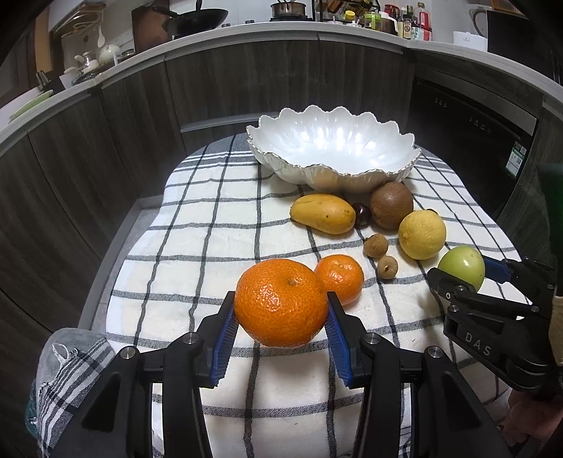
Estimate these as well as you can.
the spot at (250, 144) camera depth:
28.9 cm
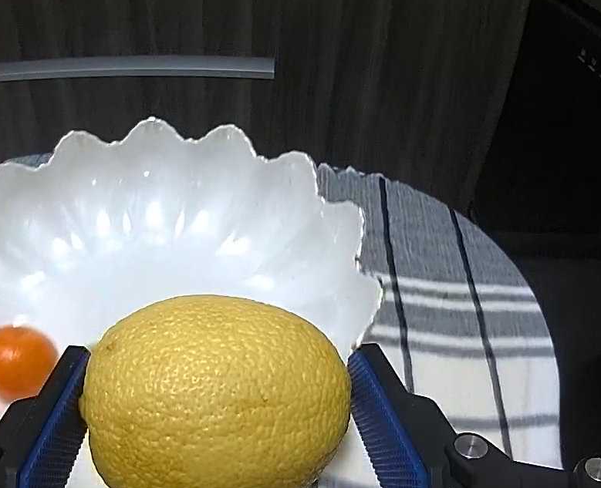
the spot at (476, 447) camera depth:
7.8 cm
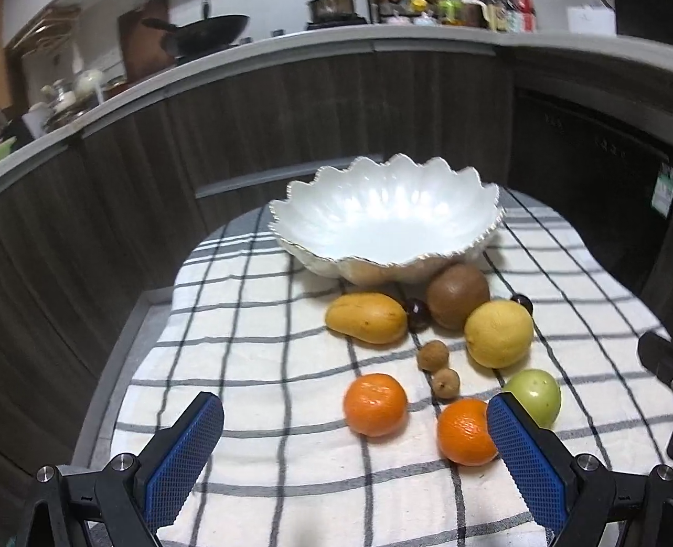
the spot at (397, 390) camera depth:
20.4 cm
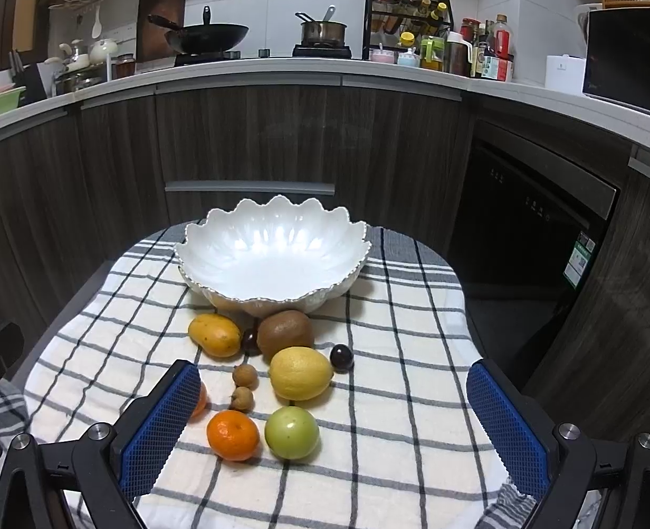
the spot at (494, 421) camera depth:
8.1 cm
